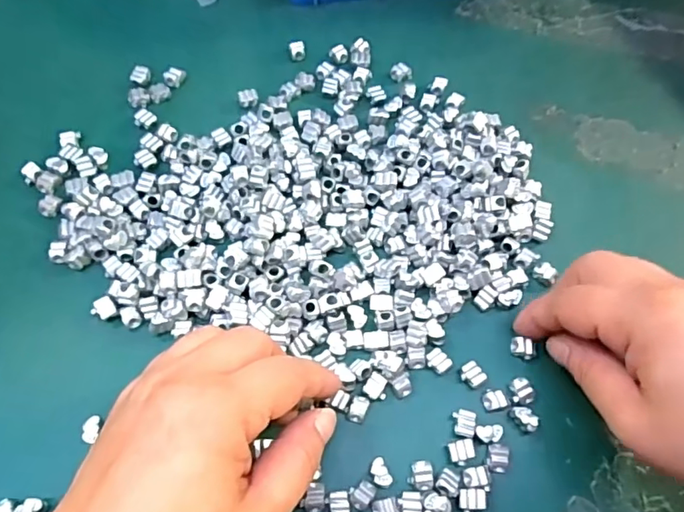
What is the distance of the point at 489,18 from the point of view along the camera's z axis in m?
0.362

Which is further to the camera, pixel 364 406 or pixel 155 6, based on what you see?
pixel 155 6

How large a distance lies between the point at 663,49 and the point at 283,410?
34.1 centimetres

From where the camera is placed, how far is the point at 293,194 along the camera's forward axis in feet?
0.966

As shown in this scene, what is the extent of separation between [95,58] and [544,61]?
0.957 ft

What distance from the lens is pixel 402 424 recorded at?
9.88 inches

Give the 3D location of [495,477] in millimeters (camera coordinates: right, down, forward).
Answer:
(70, 101, 240)

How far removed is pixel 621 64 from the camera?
0.346m

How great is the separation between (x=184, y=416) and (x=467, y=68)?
275mm

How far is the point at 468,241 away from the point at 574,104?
0.428 feet

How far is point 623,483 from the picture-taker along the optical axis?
0.803 feet

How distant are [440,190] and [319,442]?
0.506ft

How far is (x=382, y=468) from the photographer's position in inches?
9.31

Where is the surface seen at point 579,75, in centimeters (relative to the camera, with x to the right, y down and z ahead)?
(15.4, -11.7, 34.3)

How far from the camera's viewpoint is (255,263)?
272 mm

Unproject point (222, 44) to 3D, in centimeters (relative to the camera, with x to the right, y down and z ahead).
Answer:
(-7.9, -14.0, 35.0)

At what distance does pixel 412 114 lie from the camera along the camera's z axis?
31.8cm

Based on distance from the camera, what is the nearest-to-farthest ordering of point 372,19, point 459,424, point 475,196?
1. point 459,424
2. point 475,196
3. point 372,19

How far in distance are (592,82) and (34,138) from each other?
0.345 meters

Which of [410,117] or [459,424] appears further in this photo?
[410,117]

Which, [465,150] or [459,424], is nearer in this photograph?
[459,424]

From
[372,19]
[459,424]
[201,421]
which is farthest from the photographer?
[372,19]

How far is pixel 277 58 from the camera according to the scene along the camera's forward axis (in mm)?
345
